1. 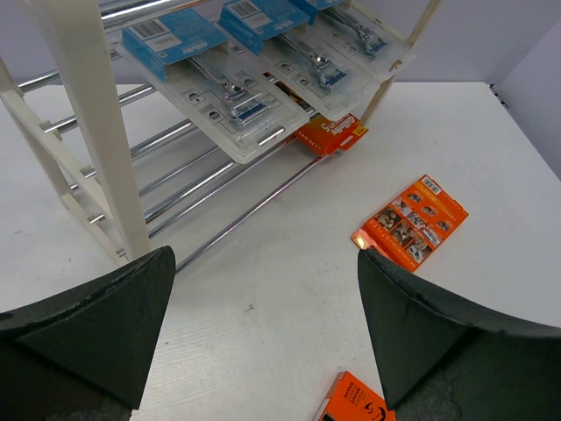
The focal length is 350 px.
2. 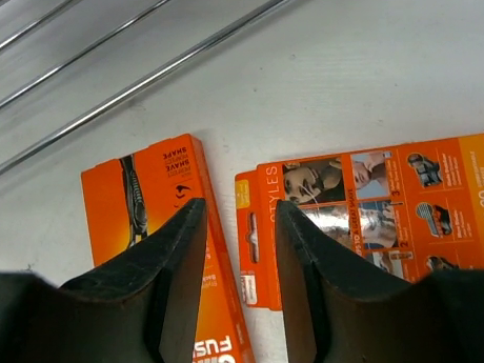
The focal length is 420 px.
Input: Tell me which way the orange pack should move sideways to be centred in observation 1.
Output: left
